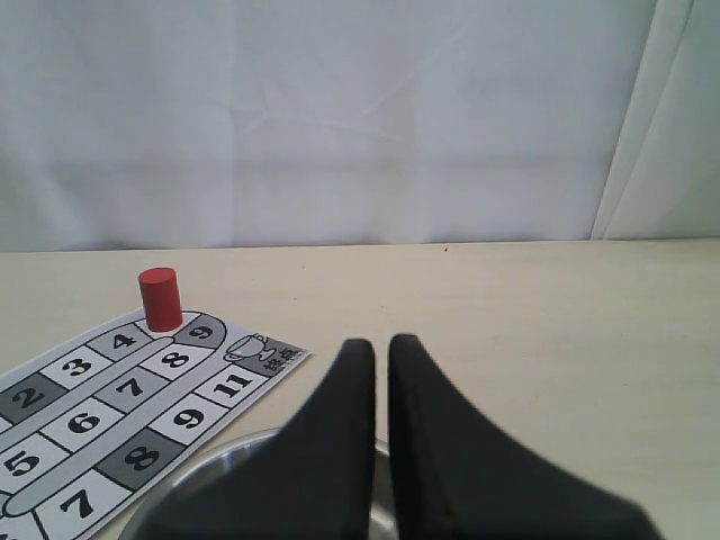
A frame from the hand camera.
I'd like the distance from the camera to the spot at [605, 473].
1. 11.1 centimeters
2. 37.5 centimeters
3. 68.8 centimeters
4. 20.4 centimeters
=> 2
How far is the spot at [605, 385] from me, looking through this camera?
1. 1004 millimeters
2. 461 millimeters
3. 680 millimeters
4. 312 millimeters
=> 2
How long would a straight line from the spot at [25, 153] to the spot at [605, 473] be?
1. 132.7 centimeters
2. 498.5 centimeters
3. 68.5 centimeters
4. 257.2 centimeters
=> 3
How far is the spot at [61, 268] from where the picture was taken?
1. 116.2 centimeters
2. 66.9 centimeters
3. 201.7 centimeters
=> 2
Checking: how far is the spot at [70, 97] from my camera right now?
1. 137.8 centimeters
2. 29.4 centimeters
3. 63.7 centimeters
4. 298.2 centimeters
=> 3
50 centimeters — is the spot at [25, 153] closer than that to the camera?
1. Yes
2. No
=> 2
